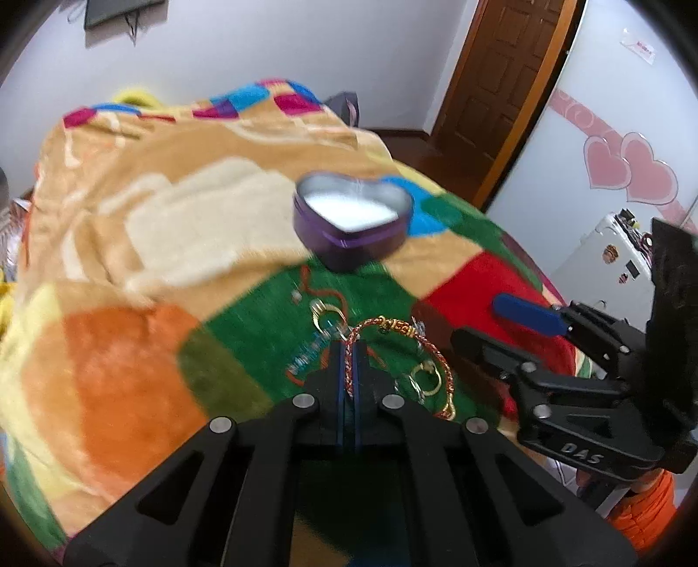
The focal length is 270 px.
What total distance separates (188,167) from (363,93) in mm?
1619

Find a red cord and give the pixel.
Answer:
(320, 292)

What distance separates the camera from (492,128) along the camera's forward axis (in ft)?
4.657

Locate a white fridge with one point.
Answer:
(619, 261)

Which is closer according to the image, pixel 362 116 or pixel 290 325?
pixel 290 325

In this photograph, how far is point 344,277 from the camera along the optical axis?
0.189 metres

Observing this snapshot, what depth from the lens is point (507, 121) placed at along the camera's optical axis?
1.297m

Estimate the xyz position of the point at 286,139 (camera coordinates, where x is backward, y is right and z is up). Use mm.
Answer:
(-316, -83, 188)

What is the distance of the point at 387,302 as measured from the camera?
180 mm

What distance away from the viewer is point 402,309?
179mm

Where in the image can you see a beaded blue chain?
(312, 349)

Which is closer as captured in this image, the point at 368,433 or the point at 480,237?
the point at 368,433

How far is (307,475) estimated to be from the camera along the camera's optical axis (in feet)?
0.325

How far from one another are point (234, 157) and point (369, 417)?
29.4 centimetres

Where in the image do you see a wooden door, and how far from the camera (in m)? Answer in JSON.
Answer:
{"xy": [501, 87], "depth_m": 1.199}

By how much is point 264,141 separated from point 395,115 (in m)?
1.811

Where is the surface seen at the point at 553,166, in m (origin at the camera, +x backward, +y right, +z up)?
(-0.766, 0.813, 0.457)

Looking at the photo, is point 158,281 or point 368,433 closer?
point 368,433

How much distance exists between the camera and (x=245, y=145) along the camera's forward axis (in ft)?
0.909

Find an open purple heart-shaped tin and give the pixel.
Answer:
(353, 227)

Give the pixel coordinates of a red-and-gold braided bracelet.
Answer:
(429,349)

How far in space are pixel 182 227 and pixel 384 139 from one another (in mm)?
1936

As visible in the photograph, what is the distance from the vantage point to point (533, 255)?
1.001 metres
